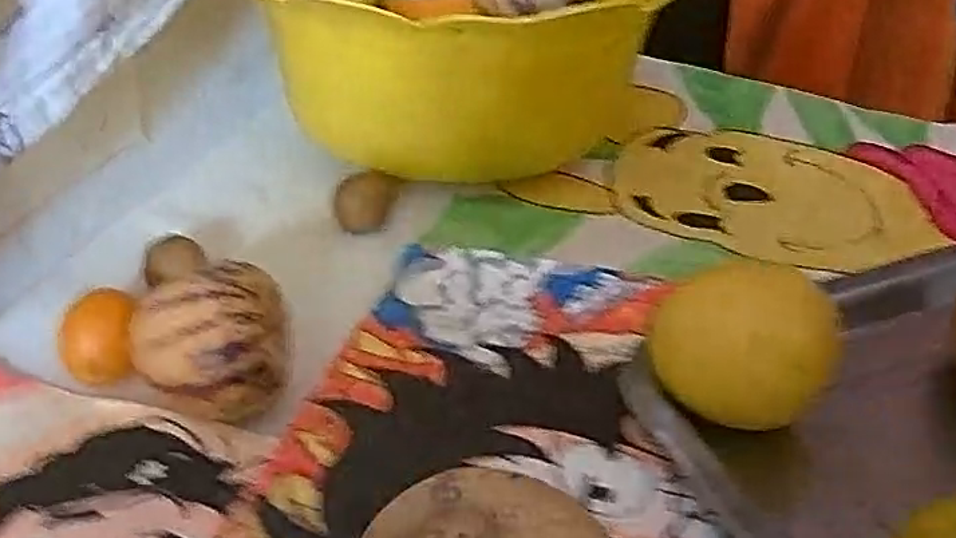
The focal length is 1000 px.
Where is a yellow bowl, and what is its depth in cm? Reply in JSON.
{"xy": [467, 74], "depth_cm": 39.9}
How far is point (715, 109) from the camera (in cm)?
55.1
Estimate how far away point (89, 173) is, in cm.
41.5
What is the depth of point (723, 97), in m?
0.562
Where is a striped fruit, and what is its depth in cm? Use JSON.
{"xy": [213, 339], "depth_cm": 29.4}
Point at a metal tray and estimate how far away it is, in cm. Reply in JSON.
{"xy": [814, 451], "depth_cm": 31.5}
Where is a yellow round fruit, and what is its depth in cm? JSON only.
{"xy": [743, 344], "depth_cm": 30.1}
